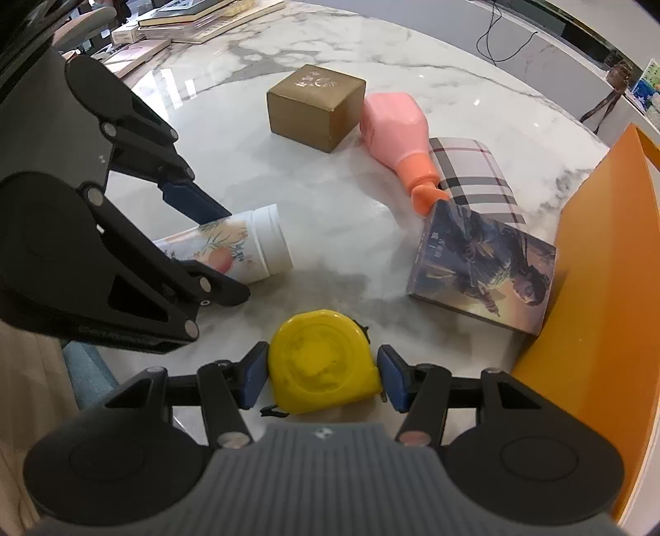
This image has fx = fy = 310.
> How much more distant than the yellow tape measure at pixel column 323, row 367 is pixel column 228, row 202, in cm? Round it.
8
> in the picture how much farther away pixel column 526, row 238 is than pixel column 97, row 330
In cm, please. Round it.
8
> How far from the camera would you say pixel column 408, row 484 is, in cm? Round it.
4
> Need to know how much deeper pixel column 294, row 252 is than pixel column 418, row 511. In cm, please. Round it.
16
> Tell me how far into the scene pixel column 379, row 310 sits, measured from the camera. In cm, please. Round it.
18
